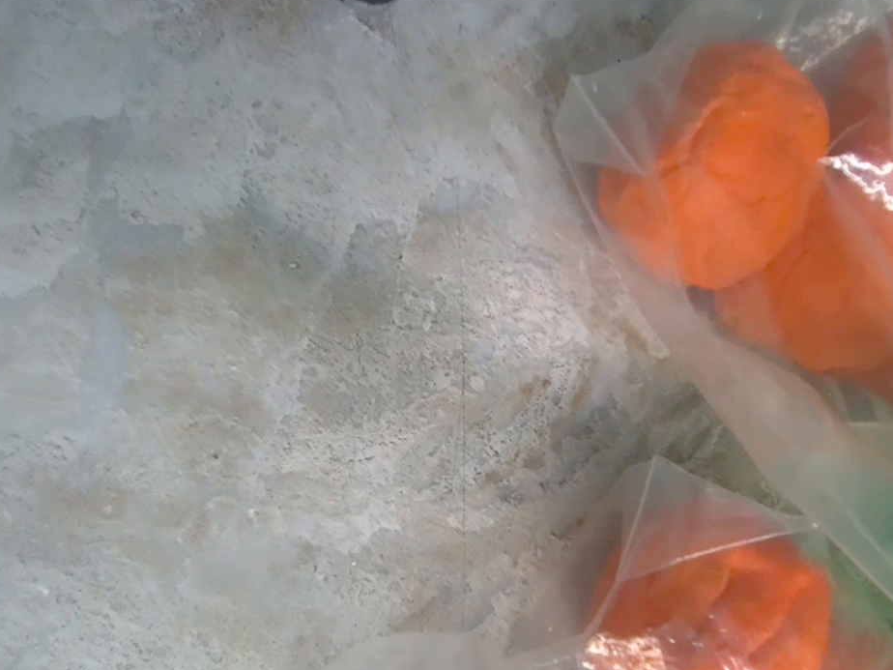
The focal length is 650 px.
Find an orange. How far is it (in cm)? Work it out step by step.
Position in the image: (706, 216)
Edge pixels: (668, 123), (797, 229)
Span in pixels = sqrt((797 - 668)**2 + (229 - 123)**2) = 167 px
Physical span ~ 4.9 cm
Depth = focal length * physical span / span in pixels = 650 * 4.9 / 167 = 19.1 cm
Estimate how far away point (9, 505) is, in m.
0.173
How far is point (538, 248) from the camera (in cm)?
22.4
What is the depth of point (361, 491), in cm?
20.8
